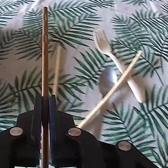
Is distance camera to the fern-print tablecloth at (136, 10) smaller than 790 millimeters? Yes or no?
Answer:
yes
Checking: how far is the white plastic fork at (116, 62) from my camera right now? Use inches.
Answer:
around 10.7 inches
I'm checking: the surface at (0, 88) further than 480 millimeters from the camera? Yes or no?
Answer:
no
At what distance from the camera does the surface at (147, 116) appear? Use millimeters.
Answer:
around 233 millimeters
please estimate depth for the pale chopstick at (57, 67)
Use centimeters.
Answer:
around 26.9 centimeters
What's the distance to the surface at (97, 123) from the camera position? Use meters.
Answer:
around 0.227 meters
